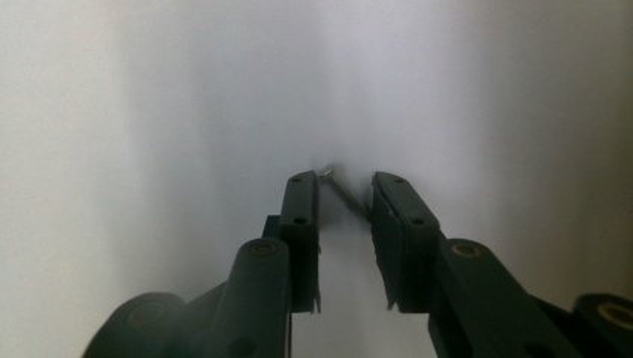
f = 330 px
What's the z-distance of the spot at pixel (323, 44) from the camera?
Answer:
10.2cm
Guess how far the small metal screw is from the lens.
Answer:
10.9cm
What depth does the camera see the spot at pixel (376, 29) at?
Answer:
10.1cm
